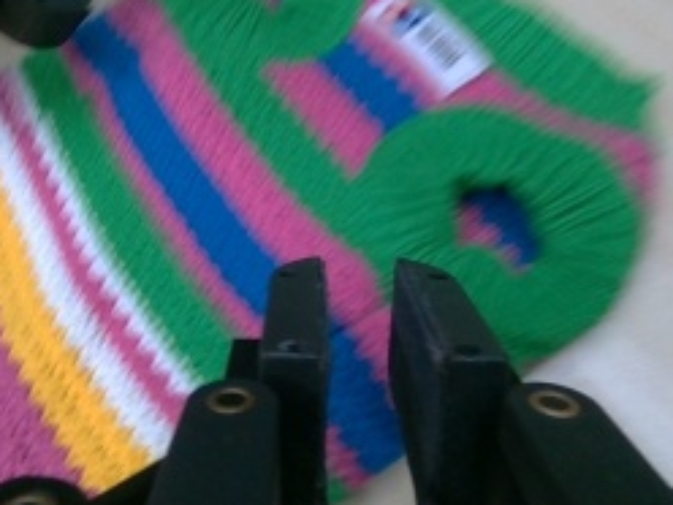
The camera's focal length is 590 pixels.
1. Between the surface at (492, 262) and the surface at (362, 50), which is nearer the lens?
The surface at (492, 262).
2. How far is the surface at (568, 332) located from the surface at (668, 71), in inches?
3 in.
3. what's the gap in depth from the surface at (503, 128) to the surface at (142, 1)
Give it in inches.
1 in.
4. What's the distance to the surface at (668, 71) from the camera position, in inches?
6 in.
5. Estimate the distance that separates the surface at (492, 262) and the surface at (142, 1). Give it in inches.
5 in.
6. From the camera, how far is the surface at (568, 332), in inches?
5 in.
